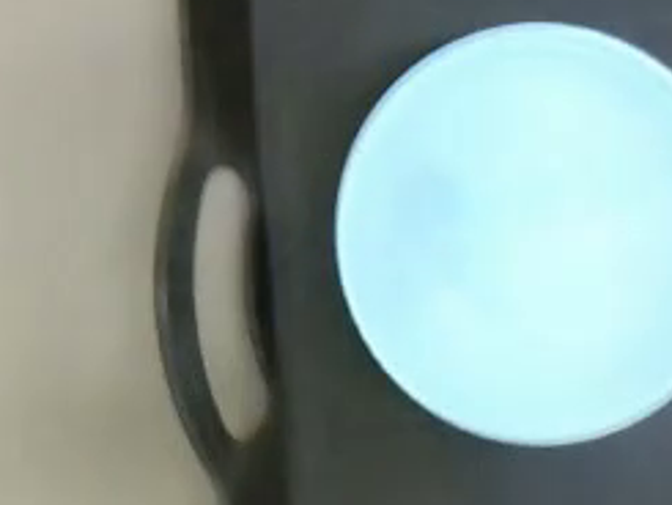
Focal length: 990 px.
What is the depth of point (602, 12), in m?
0.32
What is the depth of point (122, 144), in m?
0.31
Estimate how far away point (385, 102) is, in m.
0.31
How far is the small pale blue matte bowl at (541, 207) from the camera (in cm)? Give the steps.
Real span ≈ 13.3 cm
Opposite edges: (540, 23), (540, 443)
Apparent span = 443 - 23 = 420 px
Distance from the camera = focal length × real span / apparent span = 990 × 13.3 / 420 = 31.4 cm
